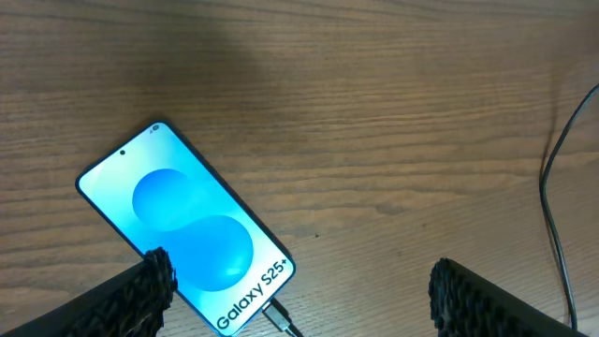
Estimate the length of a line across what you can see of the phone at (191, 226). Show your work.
True span ≈ 15.8 cm
Edges: (116, 149), (265, 302)
Span in the image = √((265 − 116)² + (302 − 149)²) = 214 px
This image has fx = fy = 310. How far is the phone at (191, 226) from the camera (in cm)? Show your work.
Distance = focal length × true span / span in the image = 310 × 15.8 / 214 = 22.9 cm
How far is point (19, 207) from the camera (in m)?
0.20
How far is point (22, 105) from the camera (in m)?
0.21
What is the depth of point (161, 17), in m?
0.24
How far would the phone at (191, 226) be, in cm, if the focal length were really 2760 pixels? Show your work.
Distance = focal length × true span / span in the image = 2760 × 15.8 / 214 = 203.8 cm
